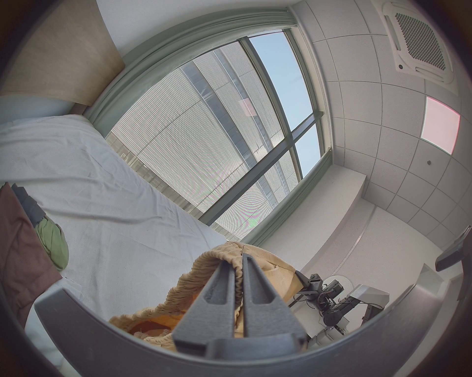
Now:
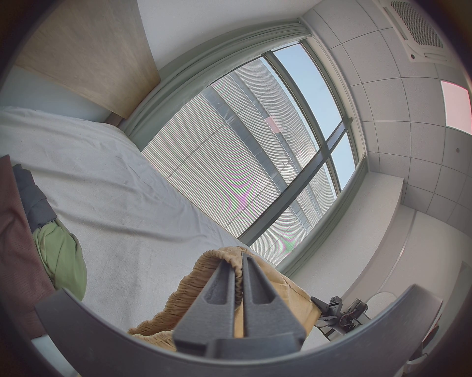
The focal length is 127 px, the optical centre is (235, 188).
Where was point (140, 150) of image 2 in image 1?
[104, 136]
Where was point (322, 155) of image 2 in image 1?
[286, 143]
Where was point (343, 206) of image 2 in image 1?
[304, 191]
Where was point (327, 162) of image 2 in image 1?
[290, 151]
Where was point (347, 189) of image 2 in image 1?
[309, 176]
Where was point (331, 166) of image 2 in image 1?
[294, 155]
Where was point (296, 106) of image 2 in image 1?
[265, 94]
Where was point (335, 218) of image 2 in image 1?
[294, 203]
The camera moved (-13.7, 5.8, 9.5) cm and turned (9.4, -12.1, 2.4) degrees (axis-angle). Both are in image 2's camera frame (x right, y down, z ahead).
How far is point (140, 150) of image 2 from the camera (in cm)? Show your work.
Match in image 1: (104, 136)
Lens distortion: too large to triangulate
Estimated depth ≈ 80.9 cm
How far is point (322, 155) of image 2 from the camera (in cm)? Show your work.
Match in image 1: (286, 143)
Lens distortion: too large to triangulate
Estimated depth ≈ 147.2 cm
